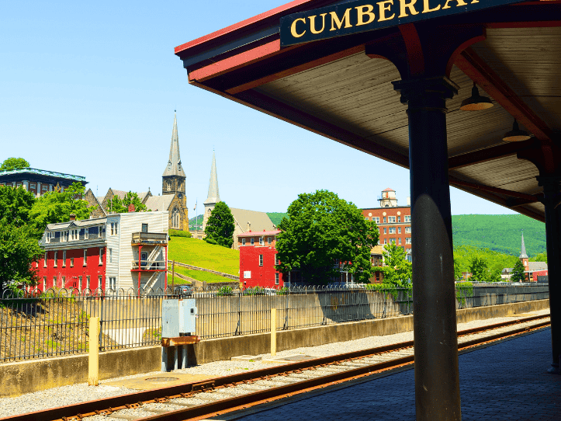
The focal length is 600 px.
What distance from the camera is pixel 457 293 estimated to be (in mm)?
37566

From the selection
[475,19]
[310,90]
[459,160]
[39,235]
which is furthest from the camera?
[39,235]

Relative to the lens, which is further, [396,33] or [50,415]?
[50,415]

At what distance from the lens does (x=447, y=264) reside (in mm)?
6780

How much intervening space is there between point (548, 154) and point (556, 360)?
4558 millimetres

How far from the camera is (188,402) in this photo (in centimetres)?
1081

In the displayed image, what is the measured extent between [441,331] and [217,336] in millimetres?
11766

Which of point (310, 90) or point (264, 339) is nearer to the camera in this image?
point (310, 90)

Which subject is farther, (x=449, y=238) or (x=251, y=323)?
(x=251, y=323)

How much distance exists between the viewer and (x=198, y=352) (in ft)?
52.2

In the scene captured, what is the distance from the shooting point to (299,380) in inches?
524

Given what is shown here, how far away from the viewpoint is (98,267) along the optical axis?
71107 mm

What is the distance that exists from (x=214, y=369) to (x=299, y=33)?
10.1 meters

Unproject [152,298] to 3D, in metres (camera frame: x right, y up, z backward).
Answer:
(-3.44, -2.38, -16.65)

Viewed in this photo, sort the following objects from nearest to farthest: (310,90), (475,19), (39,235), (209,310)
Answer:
(475,19), (310,90), (209,310), (39,235)

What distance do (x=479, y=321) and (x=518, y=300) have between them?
14.1 meters

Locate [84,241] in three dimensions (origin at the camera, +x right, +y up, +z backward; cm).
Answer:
(-2313, -373, -7370)

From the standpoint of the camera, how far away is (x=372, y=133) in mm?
11574

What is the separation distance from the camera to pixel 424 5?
256 inches

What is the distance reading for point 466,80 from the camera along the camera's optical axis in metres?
9.31

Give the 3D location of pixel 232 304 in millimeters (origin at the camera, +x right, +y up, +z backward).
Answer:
(-1447, -2852, -18563)

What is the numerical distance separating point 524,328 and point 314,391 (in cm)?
1955

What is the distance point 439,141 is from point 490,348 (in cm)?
1429
